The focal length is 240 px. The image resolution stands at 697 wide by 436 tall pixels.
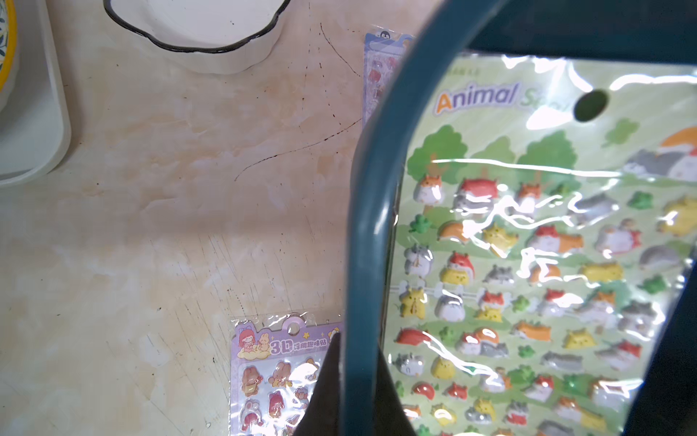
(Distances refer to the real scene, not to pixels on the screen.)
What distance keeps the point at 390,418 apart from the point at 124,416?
21.3 cm

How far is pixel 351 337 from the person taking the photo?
62 mm

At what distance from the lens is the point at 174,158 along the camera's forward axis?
0.196 m

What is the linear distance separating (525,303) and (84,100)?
31.5 centimetres

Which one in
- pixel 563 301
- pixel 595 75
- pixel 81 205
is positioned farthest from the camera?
pixel 81 205

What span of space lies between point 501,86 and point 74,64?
29.3 centimetres

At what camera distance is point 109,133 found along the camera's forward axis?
0.188 meters

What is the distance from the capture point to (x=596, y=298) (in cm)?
10.4

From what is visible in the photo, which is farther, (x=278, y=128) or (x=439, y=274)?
(x=278, y=128)

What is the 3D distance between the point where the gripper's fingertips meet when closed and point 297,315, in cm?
11.6

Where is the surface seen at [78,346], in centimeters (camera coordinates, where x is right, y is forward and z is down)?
(-18.6, 16.6, 8.6)

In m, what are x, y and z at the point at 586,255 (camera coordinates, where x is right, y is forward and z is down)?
(0.097, 0.099, 0.017)

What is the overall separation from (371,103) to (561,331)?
213 mm

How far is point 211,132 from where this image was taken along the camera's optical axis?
8.05 inches

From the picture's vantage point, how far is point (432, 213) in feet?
0.297

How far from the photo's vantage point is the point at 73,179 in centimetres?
17.8

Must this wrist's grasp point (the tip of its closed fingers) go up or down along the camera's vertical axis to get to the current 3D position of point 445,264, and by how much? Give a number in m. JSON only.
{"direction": "up", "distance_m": 0.031}

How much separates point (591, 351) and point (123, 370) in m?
0.278

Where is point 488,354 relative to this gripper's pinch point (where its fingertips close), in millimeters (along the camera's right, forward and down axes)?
(63, 15, 10)

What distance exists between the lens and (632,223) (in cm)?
9.5

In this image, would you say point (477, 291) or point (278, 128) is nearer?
point (477, 291)

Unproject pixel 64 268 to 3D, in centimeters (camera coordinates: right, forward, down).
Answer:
(-20.1, 17.0, 3.8)

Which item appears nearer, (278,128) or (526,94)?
(526,94)

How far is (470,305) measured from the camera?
0.338ft

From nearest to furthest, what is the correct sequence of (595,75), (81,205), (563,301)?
1. (595,75)
2. (563,301)
3. (81,205)

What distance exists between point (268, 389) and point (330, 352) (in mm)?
147

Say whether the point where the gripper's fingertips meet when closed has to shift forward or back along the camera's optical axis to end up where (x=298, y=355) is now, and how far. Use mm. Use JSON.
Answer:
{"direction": "forward", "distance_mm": 100}
